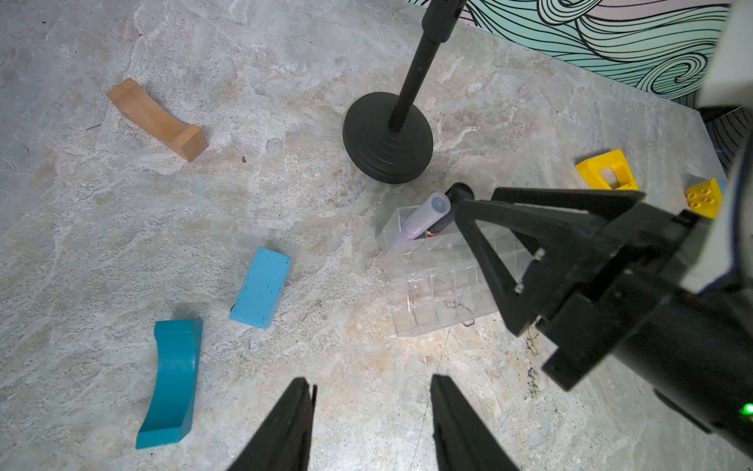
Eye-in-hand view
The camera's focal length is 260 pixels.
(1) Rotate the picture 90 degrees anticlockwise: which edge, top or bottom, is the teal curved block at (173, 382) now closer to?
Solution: Bottom
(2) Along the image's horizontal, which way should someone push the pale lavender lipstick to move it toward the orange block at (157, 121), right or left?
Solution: Left
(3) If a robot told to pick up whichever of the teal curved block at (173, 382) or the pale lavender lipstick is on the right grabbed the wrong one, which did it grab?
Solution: The teal curved block
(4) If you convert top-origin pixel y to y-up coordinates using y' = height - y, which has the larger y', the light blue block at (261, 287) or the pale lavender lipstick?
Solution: The pale lavender lipstick
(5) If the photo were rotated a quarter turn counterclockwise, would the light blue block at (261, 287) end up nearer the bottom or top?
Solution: Bottom
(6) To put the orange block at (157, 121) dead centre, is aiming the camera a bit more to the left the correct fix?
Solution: Yes
